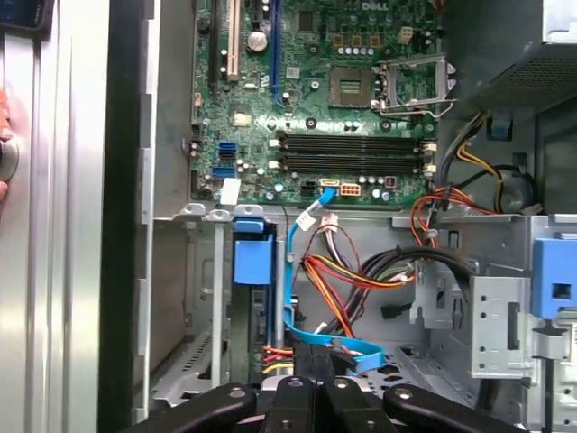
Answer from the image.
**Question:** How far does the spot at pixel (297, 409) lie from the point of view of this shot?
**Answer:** 9.7 cm

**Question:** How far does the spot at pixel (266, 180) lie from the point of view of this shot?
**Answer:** 36.0 cm

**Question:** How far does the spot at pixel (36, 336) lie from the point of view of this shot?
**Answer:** 38.1 cm

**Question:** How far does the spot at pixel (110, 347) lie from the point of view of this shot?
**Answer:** 20.2 cm

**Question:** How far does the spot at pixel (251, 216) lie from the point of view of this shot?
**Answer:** 21.8 cm

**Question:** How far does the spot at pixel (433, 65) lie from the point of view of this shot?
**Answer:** 36.0 cm

